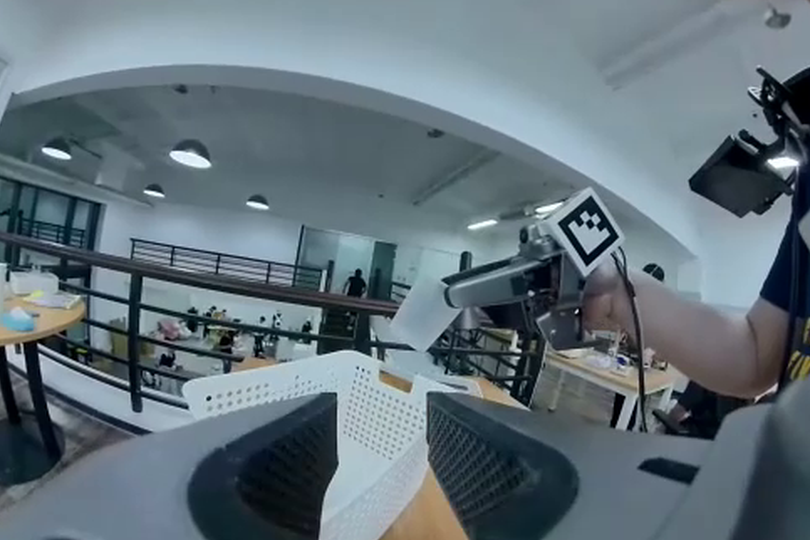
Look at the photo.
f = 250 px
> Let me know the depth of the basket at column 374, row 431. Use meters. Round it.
0.46 meters.
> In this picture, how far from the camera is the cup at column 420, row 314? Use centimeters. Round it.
27 centimeters.
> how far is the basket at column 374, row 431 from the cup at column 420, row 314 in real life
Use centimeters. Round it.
34 centimeters.
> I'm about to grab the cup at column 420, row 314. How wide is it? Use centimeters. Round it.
6 centimeters.
